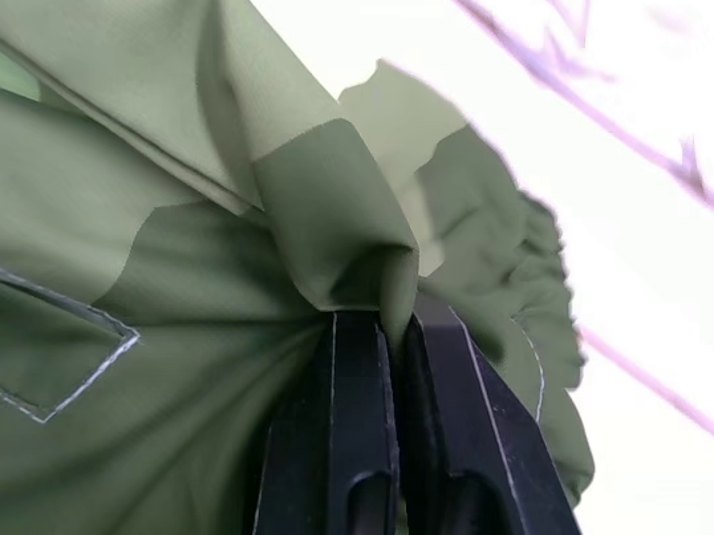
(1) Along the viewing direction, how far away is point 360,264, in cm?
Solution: Roughly 8.2cm.
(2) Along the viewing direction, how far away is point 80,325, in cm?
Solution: Roughly 8.3cm.
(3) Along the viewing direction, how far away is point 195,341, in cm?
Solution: Roughly 8.8cm.
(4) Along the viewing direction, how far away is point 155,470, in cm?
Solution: Roughly 8.1cm.
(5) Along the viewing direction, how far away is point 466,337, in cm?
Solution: Roughly 7.6cm.
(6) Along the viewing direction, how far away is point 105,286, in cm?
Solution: Roughly 8.4cm.
